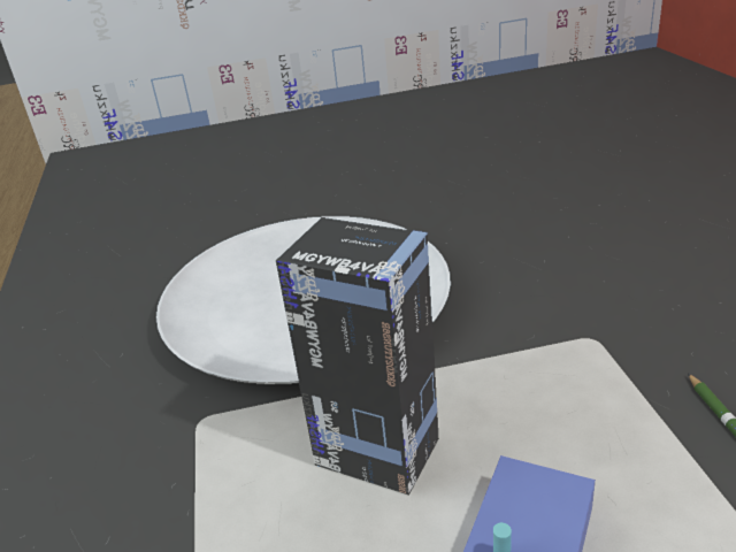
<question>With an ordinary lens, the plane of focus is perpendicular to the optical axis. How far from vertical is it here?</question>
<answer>32 deg</answer>
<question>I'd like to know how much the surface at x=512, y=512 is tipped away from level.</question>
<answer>0 deg</answer>
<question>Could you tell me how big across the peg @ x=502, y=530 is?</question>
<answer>1cm</answer>
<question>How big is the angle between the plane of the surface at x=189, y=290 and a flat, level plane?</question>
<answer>21 deg</answer>
